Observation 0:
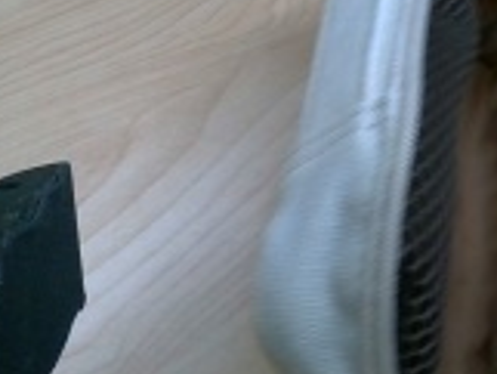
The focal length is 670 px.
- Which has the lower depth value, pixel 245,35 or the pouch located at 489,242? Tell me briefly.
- The pouch located at 489,242.
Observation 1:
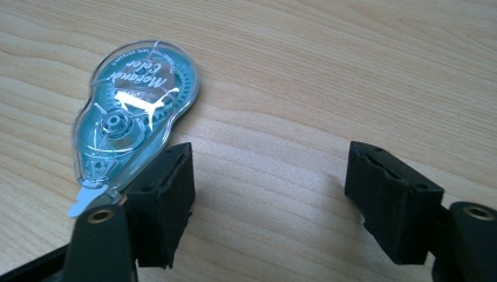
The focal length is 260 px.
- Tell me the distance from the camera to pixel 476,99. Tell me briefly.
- About 13.5 cm.
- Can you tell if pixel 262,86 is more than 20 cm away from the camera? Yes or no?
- No
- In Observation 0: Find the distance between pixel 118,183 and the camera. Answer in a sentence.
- Pixel 118,183 sits about 23.6 cm away.
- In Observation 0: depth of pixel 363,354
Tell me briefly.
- 11.3 cm.
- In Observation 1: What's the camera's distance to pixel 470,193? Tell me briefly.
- Approximately 11.0 cm.
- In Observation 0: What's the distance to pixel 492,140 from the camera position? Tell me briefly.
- Approximately 27.5 cm.
